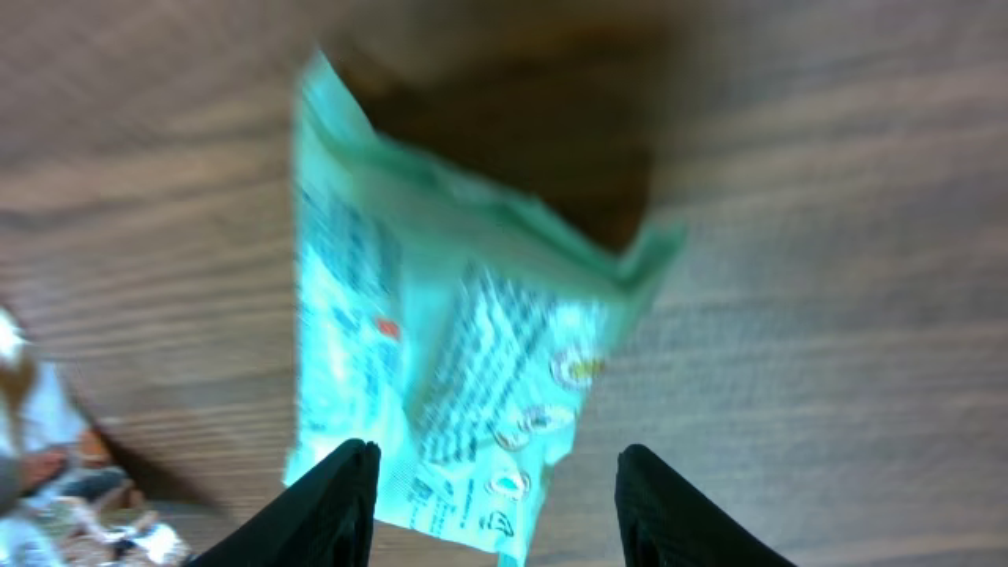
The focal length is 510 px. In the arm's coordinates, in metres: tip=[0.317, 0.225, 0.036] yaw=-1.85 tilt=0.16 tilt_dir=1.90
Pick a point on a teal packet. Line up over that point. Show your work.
Teal packet: pixel (411, 340)
Going straight down, the gripper lands at: (521, 333)
Offset right in the picture ≈ -0.022 m
Offset up in the picture ≈ 0.011 m
Picture right, in the arm's axes = (cos(yaw), sin(yaw)) = (cos(-1.85), sin(-1.85)) = (-0.276, -0.961)
Picture up, in the arm's axes = (-sin(yaw), cos(yaw)) = (0.961, -0.276)
Move = offset right * picture right + offset up * picture up = -0.022 * (-0.276, -0.961) + 0.011 * (0.961, -0.276) = (0.017, 0.018) m
Target = tip + move = (0.317, 0.225) + (0.017, 0.018) = (0.334, 0.243) m
Length of the move = sqrt(0.017^2 + 0.018^2) = 0.025 m
Lined up already (within 0.02 m)? 0.025 >= 0.02, so no
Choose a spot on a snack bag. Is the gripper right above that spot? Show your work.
Snack bag: pixel (79, 520)
Going straight down, the gripper lands at: (521, 333)
Offset right in the picture ≈ -0.143 m
Offset up in the picture ≈ -0.075 m
Picture right, in the arm's axes = (cos(yaw), sin(yaw)) = (cos(-1.85), sin(-1.85)) = (-0.276, -0.961)
Picture up, in the arm's axes = (-sin(yaw), cos(yaw)) = (0.961, -0.276)
Move = offset right * picture right + offset up * picture up = -0.143 * (-0.276, -0.961) + (-0.075) * (0.961, -0.276) = (-0.033, 0.158) m
Target = tip + move = (0.317, 0.225) + (-0.033, 0.158) = (0.284, 0.383) m
Length of the move = sqrt((-0.033)^2 + 0.158^2) = 0.161 m
Lined up (within 0.02 m)? 0.161 >= 0.02, so no
